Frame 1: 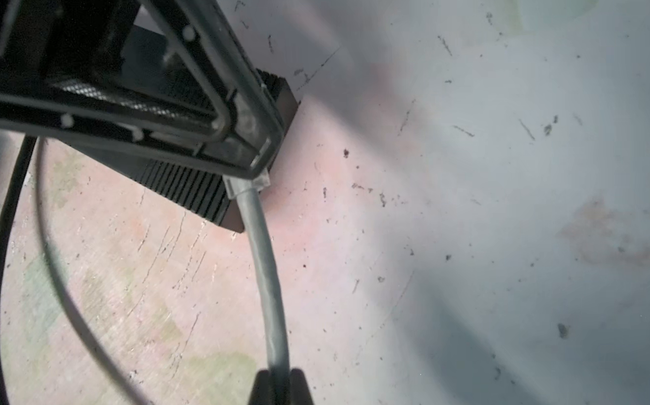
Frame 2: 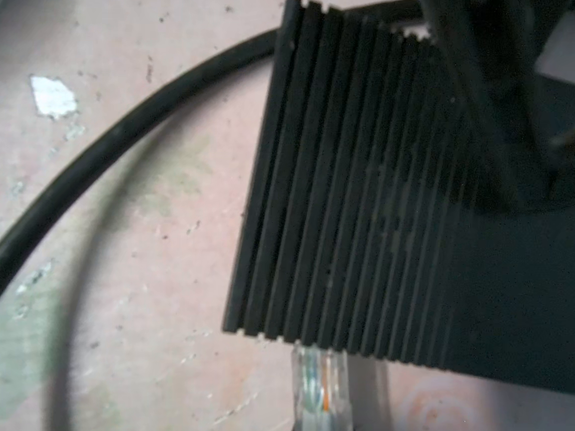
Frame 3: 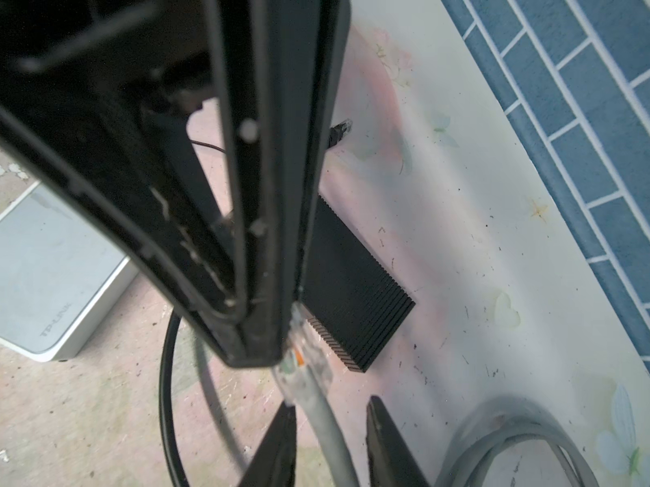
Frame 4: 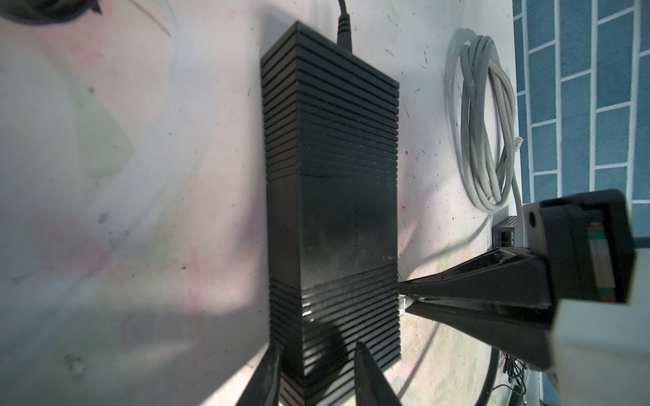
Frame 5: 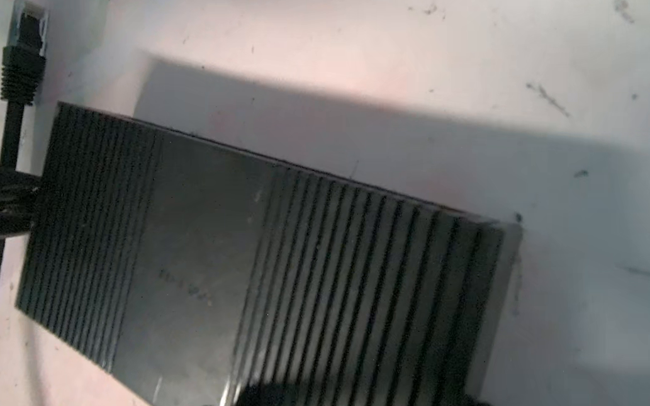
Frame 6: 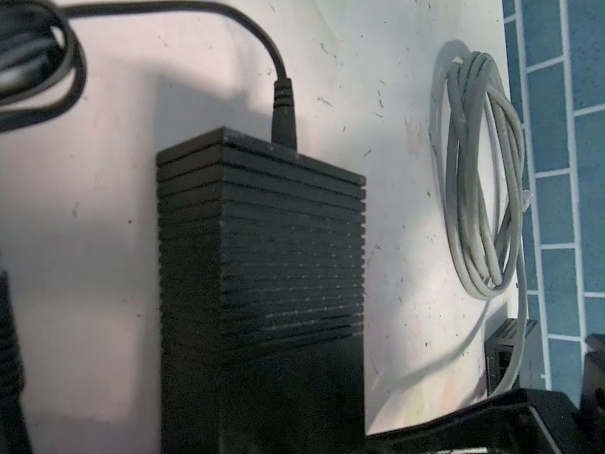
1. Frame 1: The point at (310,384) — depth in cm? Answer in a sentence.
The camera is 14.8 centimeters from the point at (310,384).
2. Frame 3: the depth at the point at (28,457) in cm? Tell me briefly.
Approximately 14.9 centimeters.
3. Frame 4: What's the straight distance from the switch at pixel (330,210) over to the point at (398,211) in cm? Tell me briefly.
9.4 centimeters
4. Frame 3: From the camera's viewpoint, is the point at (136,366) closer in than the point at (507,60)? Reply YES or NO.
YES
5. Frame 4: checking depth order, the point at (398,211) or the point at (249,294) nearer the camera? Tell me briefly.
Closer: the point at (249,294)
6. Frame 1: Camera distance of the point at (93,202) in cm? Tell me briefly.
Depth: 16.9 centimeters.
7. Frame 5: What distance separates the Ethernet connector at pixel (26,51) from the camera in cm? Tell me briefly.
18.5 centimeters, roughly.
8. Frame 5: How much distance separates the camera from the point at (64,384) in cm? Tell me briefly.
Around 17.5 centimeters.
